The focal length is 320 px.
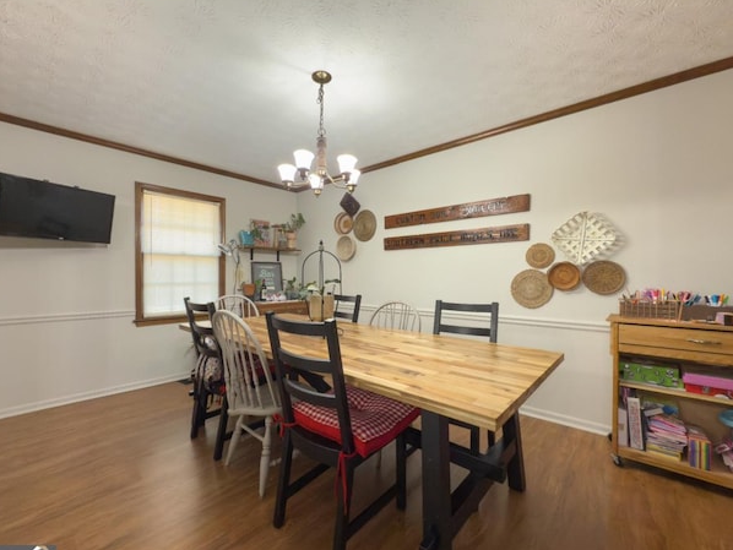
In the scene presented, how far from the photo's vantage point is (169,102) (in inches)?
93.7

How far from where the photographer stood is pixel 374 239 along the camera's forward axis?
3806mm

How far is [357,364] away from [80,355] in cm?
304

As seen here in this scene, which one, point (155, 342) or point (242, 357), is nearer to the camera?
point (242, 357)

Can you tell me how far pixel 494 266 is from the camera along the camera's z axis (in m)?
2.88

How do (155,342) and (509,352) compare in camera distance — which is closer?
(509,352)

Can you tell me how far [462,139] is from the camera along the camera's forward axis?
9.98 feet

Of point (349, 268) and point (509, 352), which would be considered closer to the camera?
point (509, 352)

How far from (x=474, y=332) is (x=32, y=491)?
2658 mm

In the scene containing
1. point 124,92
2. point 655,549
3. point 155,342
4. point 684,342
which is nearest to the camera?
point 655,549

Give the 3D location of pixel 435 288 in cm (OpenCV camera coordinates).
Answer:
(70, 14, 327)

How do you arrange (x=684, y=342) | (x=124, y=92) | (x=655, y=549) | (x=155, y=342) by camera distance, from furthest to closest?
(x=155, y=342), (x=124, y=92), (x=684, y=342), (x=655, y=549)

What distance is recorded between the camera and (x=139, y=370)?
3.23 meters

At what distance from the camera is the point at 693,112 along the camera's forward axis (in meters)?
2.11

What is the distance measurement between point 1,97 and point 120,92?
0.89 metres

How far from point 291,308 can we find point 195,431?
6.34 ft

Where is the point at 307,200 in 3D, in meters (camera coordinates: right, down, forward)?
(-0.87, -1.07, 4.63)

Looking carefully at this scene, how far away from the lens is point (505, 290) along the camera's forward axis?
9.28 feet

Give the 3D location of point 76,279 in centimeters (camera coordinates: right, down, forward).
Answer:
(-267, 5, 288)

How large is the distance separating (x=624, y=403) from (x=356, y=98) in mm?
2705

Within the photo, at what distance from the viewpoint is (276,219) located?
14.8ft

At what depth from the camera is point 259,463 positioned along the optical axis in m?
1.96

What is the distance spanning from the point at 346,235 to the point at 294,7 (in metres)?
2.66
